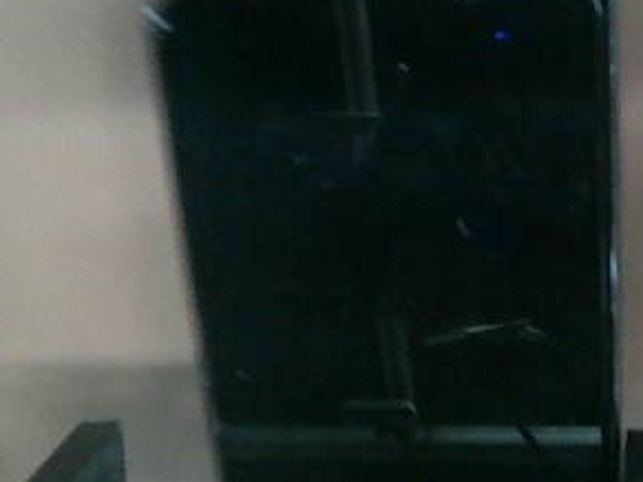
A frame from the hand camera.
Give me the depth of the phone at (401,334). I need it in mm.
~134 millimeters
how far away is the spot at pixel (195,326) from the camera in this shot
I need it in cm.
~14.3 centimeters
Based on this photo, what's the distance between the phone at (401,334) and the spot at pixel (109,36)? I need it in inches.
~2.7 inches
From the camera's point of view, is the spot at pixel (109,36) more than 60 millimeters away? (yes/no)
yes
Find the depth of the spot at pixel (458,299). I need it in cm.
~13.0 centimeters
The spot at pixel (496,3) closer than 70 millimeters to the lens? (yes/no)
no
